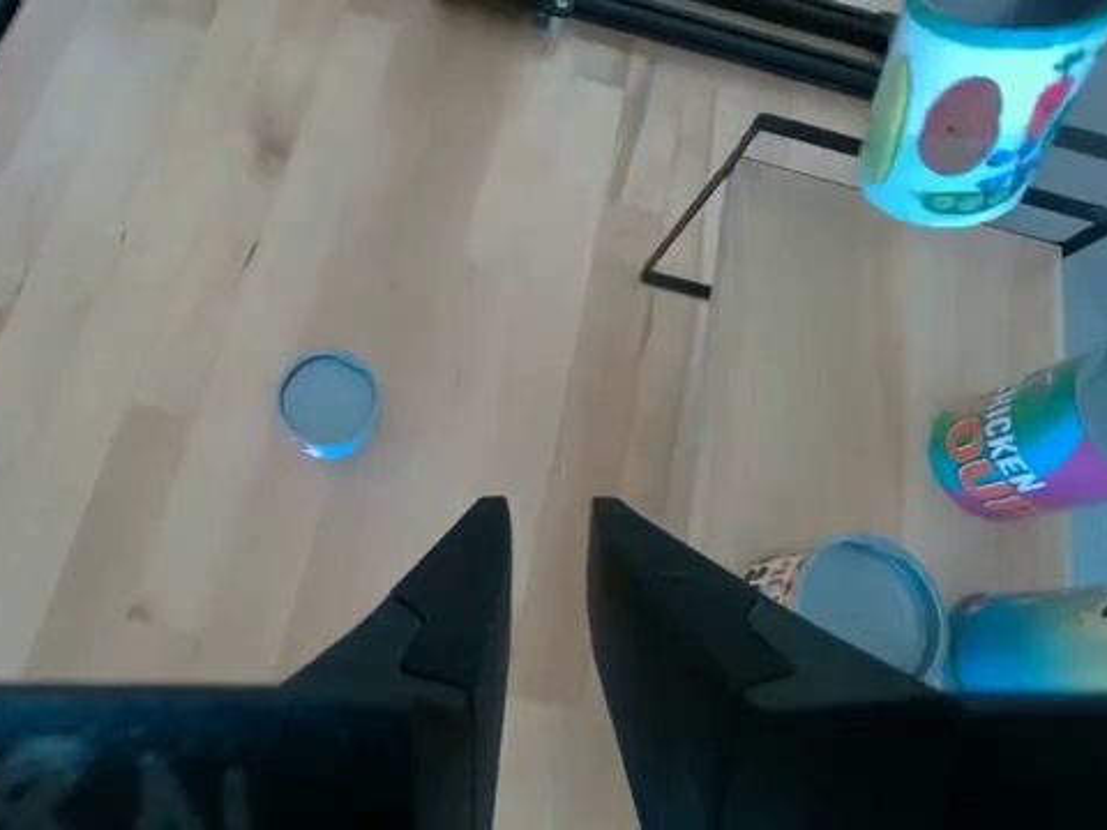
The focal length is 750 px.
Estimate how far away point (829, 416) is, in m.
0.377
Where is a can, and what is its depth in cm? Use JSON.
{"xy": [1075, 439], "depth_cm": 30.1}
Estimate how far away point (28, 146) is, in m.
0.535
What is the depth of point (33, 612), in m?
0.444
